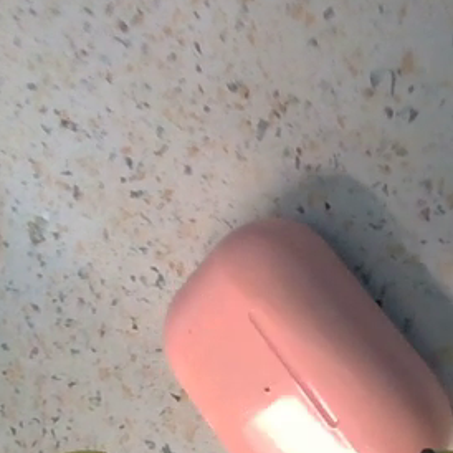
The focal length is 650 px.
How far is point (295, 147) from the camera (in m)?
0.137
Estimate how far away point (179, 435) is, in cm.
16.3
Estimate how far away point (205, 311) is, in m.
0.129
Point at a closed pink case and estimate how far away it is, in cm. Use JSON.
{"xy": [305, 367], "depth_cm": 11.6}
